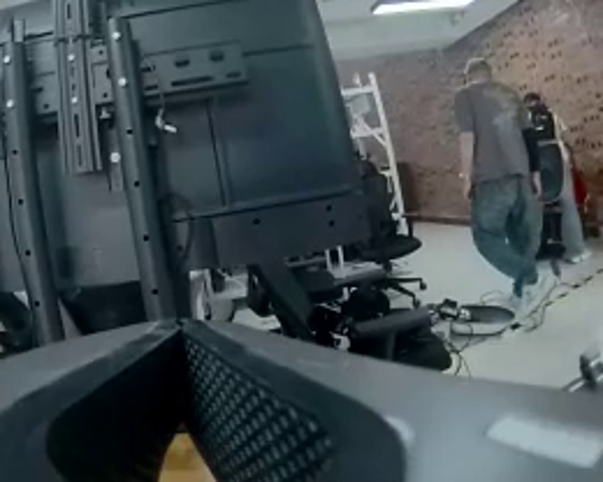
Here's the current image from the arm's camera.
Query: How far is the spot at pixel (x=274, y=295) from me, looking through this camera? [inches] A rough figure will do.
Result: 46 inches
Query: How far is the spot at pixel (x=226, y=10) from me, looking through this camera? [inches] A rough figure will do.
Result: 25 inches
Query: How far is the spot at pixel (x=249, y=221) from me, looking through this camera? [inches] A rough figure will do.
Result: 26 inches
